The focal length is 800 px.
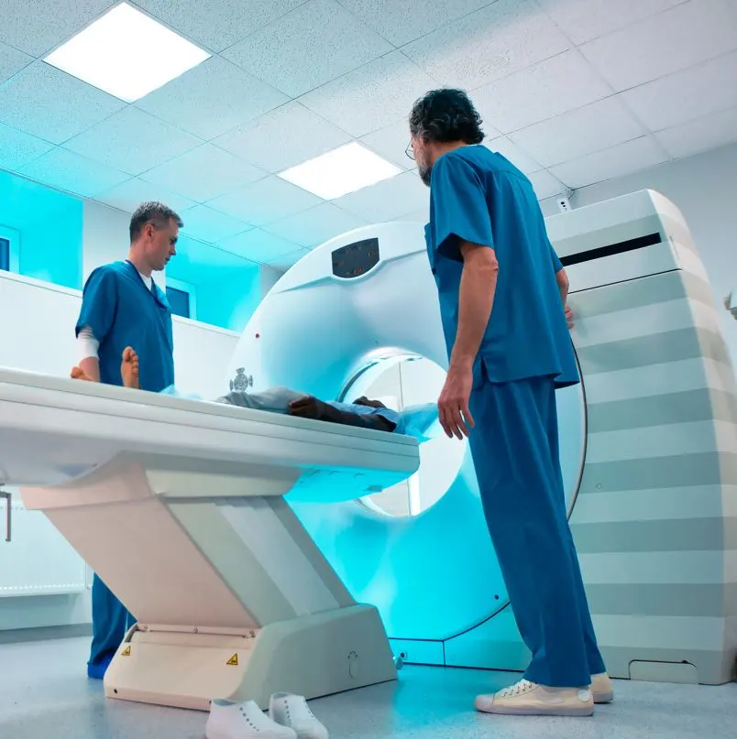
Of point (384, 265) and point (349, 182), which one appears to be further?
point (349, 182)

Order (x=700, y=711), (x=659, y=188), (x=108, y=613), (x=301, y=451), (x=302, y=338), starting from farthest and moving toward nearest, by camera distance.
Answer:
1. (x=659, y=188)
2. (x=302, y=338)
3. (x=108, y=613)
4. (x=301, y=451)
5. (x=700, y=711)

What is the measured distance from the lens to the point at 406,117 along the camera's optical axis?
388 centimetres

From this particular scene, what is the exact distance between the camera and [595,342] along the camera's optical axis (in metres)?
1.82

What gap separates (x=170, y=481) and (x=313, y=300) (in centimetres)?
98

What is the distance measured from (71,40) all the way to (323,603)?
261 centimetres

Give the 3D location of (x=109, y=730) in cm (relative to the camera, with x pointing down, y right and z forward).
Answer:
(57, -41, 127)

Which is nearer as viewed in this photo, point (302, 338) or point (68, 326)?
point (302, 338)

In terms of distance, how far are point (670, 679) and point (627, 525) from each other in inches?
12.2

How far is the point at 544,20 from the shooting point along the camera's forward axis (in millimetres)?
3203

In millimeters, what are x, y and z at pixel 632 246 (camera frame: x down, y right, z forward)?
(-283, 610, 1847)

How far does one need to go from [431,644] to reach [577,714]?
0.62m

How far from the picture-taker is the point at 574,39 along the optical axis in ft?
11.0

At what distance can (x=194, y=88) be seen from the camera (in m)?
3.54

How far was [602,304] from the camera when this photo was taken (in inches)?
71.7

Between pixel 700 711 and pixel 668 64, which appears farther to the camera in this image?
pixel 668 64

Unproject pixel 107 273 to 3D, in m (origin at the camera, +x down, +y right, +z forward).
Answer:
(-0.23, -0.62, 1.91)

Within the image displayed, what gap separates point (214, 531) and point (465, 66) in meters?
2.71

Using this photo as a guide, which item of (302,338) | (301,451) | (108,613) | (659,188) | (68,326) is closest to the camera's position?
(301,451)

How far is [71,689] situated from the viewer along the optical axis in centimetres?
171

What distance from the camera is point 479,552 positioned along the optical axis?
180cm

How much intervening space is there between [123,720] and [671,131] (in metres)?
3.90

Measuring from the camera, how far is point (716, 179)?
431 centimetres
